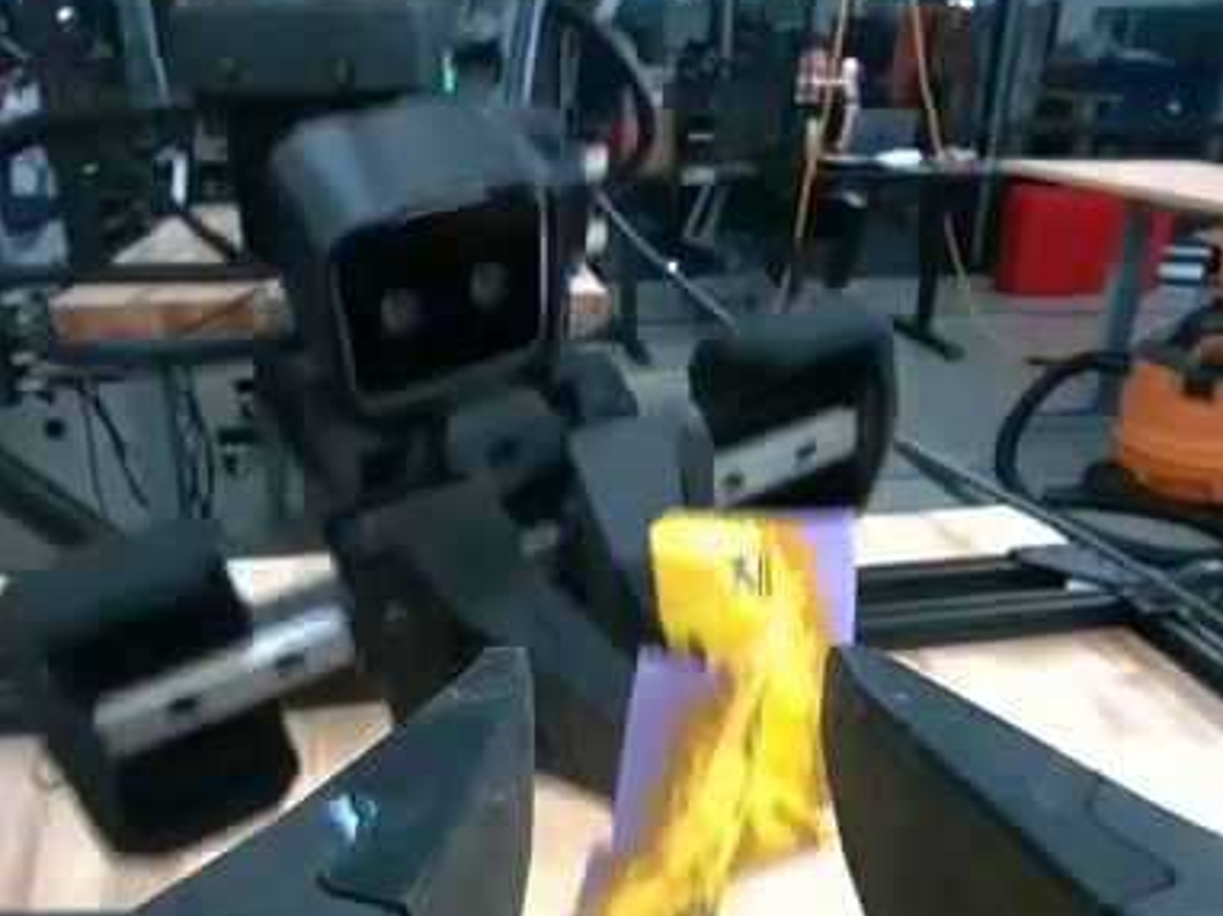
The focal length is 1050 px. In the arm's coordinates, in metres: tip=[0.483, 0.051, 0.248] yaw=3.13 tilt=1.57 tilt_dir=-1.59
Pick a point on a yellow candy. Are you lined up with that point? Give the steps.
Yellow candy: at (725, 741)
Spot straight below the gripper: below the picture
Gap right in the picture ≈ 0.005 m
Gap up in the picture ≈ 0.019 m
Picture right, in the arm's axes = (cos(yaw), sin(yaw)) = (cos(3.13), sin(3.13)) = (-1.000, 0.012)
Picture up, in the arm's axes = (-sin(yaw), cos(yaw)) = (-0.012, -1.000)
Move = gap right * picture right + gap up * picture up = 0.005 * (-1.000, 0.012) + 0.019 * (-0.012, -1.000) = (-0.005, -0.019) m
Goal = tip + move = (0.483, 0.051) + (-0.005, -0.019) = (0.478, 0.032) m
Length of the move = sqrt((-0.005)^2 + (-0.019)^2) = 0.01965 m
Lined up (within 0.02 m)? 0.01965 < 0.02, so yes
